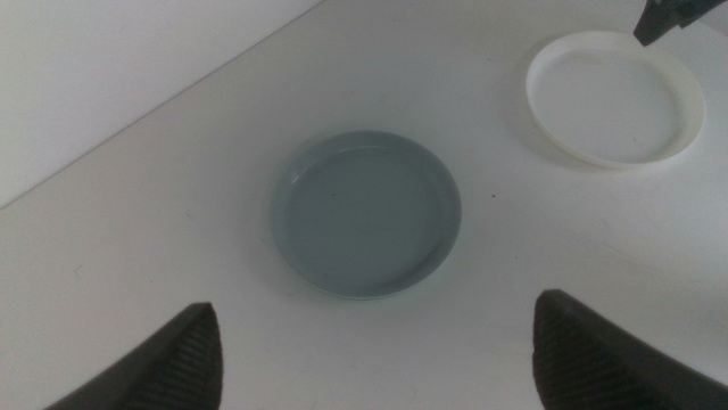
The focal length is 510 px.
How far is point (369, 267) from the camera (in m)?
0.496
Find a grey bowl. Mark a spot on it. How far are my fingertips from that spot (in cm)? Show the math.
Where the fingertips would meet: pixel (385, 331), depth ≈ 11.9 cm
Grey bowl: pixel (365, 205), depth ≈ 53.4 cm
Forward = object depth - fingertip depth = 53.4 - 11.9 = 41.5 cm
Right of the fingertips ≈ -0.8 cm
Down from the fingertips ≈ -3.1 cm
Distance = sqrt(forward^2 + right^2 + down^2) = sqrt(41.5^2 + (-0.8)^2 + (-3.1)^2) = 41.6 cm
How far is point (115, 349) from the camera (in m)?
0.467
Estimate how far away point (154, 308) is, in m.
0.487
